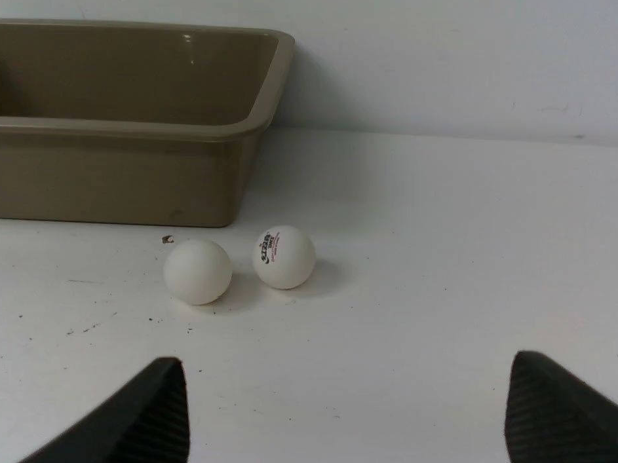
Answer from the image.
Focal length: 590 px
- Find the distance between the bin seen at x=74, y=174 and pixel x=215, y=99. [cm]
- 18.6 centimetres.
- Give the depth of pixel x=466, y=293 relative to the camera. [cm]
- 38.6 centimetres.
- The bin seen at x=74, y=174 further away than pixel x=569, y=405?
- Yes.
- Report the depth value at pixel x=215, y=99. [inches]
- 21.4 inches.
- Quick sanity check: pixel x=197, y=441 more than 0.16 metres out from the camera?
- Yes.
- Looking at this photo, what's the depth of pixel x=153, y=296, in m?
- 0.381 metres.
